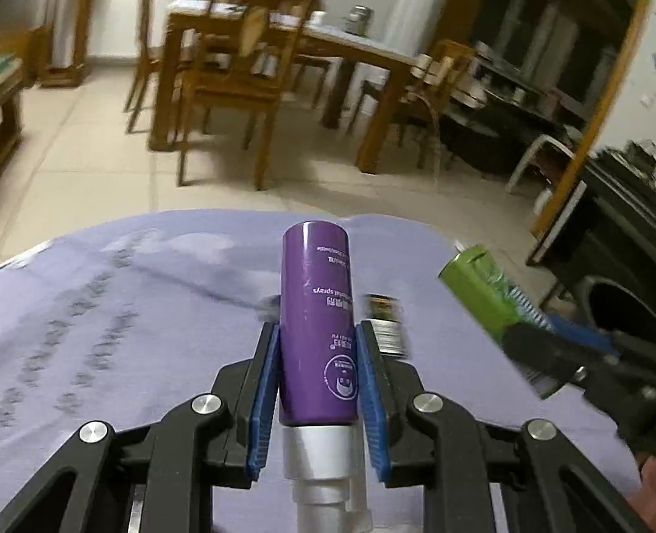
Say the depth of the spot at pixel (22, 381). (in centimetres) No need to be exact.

15 cm

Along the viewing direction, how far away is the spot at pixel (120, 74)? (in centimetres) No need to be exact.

252 cm

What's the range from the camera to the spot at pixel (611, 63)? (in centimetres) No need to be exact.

325 cm

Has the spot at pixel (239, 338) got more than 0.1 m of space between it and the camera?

Yep

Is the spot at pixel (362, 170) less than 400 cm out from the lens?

Yep

